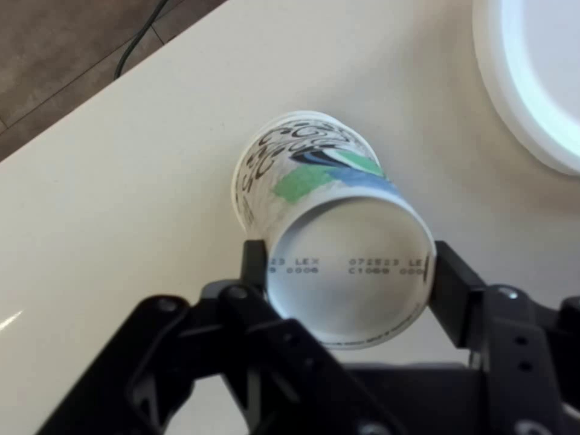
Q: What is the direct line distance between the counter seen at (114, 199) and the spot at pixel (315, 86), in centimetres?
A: roughly 15.2 centimeters
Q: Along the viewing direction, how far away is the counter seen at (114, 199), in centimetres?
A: It's about 29.3 centimeters away.
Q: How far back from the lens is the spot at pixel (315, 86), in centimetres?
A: Roughly 27.7 centimeters.
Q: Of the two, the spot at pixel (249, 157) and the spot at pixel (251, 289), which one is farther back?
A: I'd go with the spot at pixel (249, 157).
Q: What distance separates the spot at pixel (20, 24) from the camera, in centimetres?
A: Roughly 108.8 centimeters.
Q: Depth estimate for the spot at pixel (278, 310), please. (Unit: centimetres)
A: Close to 16.0 centimeters.
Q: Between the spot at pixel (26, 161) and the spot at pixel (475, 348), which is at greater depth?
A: I think the spot at pixel (26, 161).
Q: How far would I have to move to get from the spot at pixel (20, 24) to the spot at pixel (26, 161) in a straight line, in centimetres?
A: Close to 105.6 centimeters.
